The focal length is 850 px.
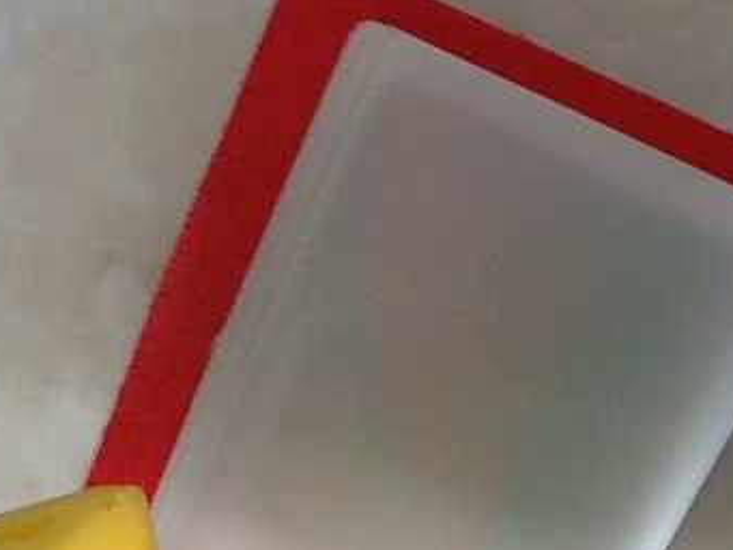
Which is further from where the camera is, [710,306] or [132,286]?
[132,286]

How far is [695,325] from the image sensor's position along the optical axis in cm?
9.9

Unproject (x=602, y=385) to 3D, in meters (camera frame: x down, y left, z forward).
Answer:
(0.014, -0.029, 0.104)

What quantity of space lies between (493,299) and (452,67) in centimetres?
3.0

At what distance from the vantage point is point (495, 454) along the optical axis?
0.109 metres

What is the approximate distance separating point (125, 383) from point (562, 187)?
70 mm

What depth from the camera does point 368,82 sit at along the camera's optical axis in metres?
0.109

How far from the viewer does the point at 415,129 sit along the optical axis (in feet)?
0.352

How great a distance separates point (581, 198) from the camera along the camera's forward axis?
0.333 ft

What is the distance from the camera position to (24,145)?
0.434 ft

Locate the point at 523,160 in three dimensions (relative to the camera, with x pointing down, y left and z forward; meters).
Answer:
(-0.014, -0.020, 0.103)

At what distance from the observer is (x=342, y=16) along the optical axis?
112 millimetres

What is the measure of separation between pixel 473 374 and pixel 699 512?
0.033 meters

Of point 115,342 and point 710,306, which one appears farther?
point 115,342

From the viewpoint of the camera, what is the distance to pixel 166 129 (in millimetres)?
125

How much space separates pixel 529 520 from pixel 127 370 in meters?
0.063

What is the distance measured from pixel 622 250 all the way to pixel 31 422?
0.308 ft

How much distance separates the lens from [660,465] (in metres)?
0.103

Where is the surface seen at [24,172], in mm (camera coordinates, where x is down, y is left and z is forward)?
(-15, 50, 133)

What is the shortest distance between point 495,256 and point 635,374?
23mm

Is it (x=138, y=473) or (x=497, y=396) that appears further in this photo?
(x=138, y=473)
